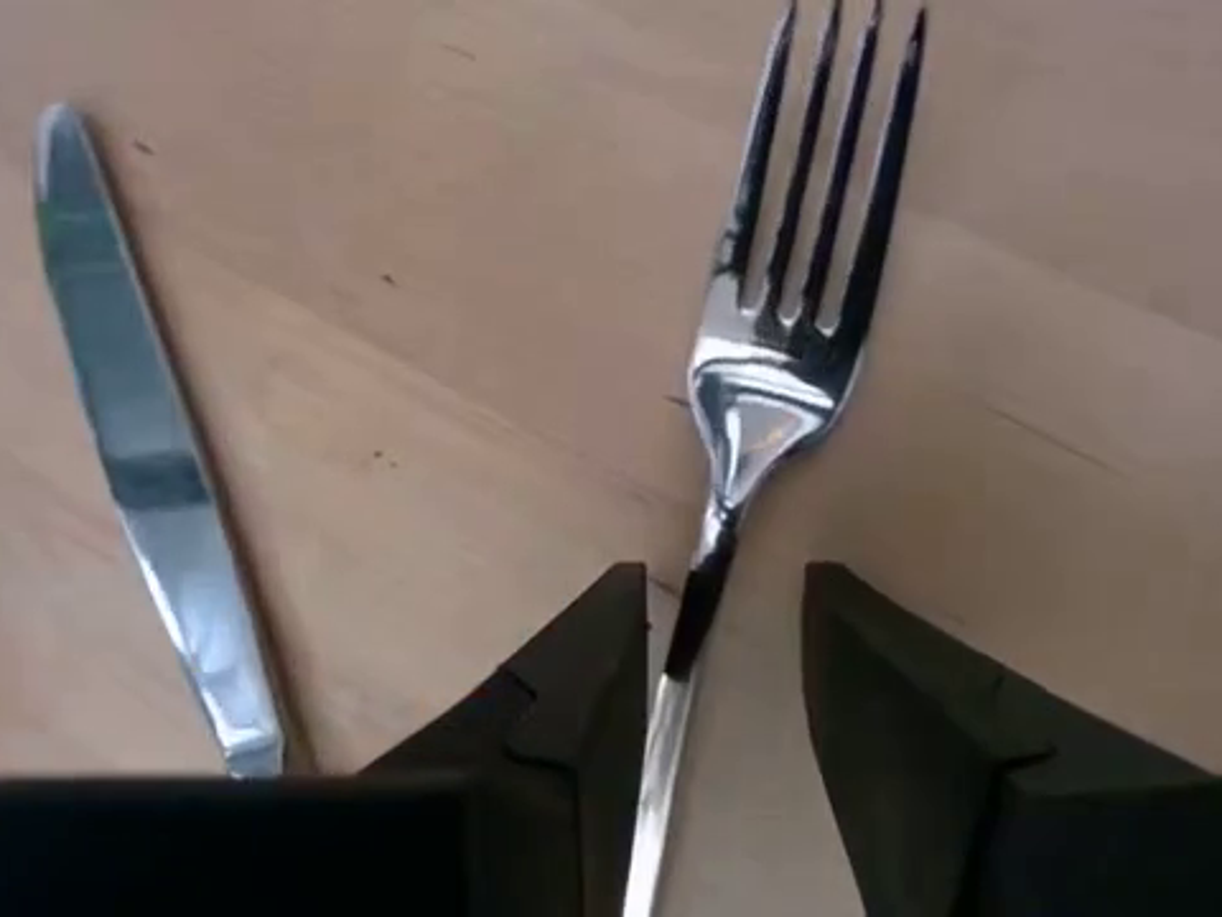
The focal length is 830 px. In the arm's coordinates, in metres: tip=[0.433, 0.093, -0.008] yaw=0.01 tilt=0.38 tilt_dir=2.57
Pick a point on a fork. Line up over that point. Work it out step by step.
Fork: at (767, 388)
Going straight down, the gripper lands at: (737, 596)
Offset right in the picture ≈ 0.005 m
Offset up in the picture ≈ 0.028 m
Picture right, in the arm's axes = (cos(yaw), sin(yaw)) = (cos(0.01), sin(0.01)) = (1.000, 0.010)
Picture up, in the arm's axes = (-sin(yaw), cos(yaw)) = (-0.010, 1.000)
Move = offset right × picture right + offset up × picture up = 0.005 × (1.000, 0.010) + 0.028 × (-0.010, 1.000) = (0.005, 0.028) m
Goal = tip + move = (0.433, 0.093) + (0.005, 0.028) = (0.438, 0.121) m
Length of the move = √(0.005² + 0.028²) = 0.028 m
Lined up before moving (within 0.02 m)? 0.028 ≥ 0.02, so no
